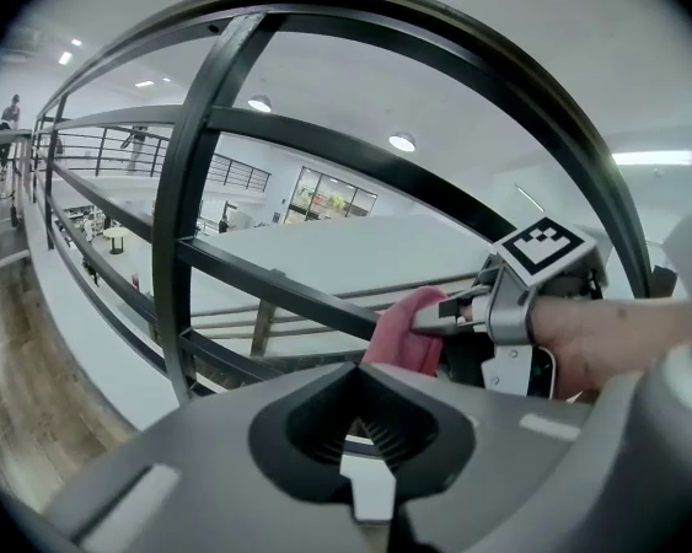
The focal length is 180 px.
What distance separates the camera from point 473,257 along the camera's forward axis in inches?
58.11

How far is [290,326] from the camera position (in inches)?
73.20

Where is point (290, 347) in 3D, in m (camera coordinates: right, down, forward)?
(-0.603, 0.765, 1.910)

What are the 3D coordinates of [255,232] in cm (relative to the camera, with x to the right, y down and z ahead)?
(-84.5, -40.3, 161.6)

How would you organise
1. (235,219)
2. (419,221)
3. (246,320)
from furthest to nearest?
(235,219) > (246,320) > (419,221)

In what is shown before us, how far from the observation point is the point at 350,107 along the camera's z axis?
10.702 ft

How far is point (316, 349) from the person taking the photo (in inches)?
73.94

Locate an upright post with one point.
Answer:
(176, 235)

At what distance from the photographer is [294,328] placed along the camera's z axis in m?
1.861

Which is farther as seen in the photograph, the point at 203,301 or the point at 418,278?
the point at 203,301

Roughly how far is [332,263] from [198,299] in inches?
66.90

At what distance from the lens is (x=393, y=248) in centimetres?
153.4

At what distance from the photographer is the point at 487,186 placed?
219.4 cm

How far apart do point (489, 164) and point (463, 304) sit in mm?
2988

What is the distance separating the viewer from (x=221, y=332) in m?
1.969

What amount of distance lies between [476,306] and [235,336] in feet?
7.821

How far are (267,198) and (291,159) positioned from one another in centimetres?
176.0

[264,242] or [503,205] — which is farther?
[503,205]
